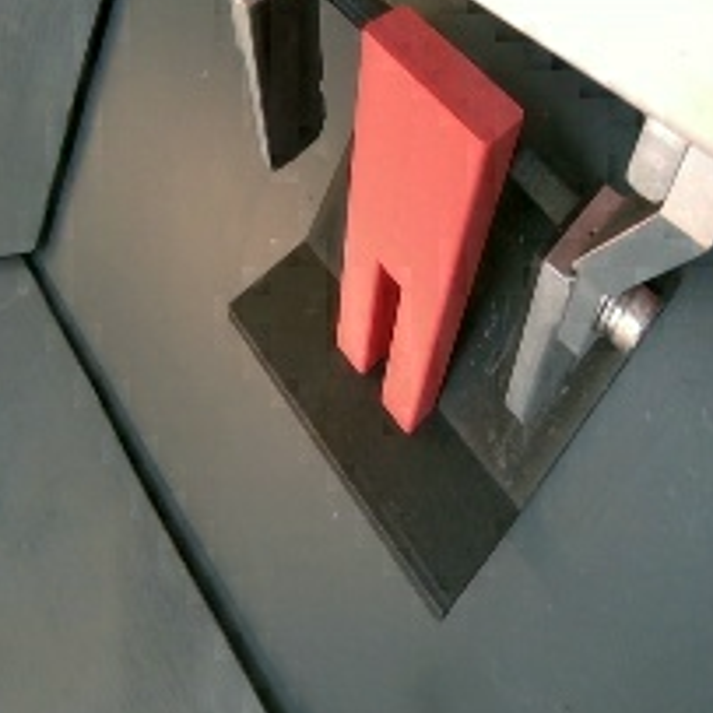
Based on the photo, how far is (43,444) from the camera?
1.041 ft

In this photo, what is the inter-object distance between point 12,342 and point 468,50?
30.2 centimetres

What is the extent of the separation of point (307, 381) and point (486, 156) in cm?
10.7

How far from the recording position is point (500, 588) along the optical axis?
0.205 m

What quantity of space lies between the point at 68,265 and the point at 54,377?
0.054 m

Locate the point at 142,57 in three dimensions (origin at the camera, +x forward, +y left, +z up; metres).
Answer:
(0.292, 0.114, 0.119)

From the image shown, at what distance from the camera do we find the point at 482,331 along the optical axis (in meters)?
0.193

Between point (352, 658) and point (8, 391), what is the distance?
0.238 m

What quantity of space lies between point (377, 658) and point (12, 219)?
0.296m

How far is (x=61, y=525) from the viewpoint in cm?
30.0

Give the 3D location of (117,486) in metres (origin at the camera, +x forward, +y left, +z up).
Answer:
(0.307, 0.132, -0.054)

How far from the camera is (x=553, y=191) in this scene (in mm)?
127

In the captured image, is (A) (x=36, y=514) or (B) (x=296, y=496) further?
(A) (x=36, y=514)

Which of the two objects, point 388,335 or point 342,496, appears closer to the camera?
point 388,335

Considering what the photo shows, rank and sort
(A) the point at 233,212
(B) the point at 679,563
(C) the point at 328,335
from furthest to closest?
(A) the point at 233,212, (C) the point at 328,335, (B) the point at 679,563

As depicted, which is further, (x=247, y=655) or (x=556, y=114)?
(x=247, y=655)

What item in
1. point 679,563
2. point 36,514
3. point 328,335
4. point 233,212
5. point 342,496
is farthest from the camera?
point 36,514

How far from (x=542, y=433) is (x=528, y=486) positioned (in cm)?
1.5

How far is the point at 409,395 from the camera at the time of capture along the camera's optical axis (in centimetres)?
18.5

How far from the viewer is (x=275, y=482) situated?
263 mm

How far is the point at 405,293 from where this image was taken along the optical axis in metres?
0.162

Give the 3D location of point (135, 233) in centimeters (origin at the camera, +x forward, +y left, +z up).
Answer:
(30.7, 12.3, 5.1)

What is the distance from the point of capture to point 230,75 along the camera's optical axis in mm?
259
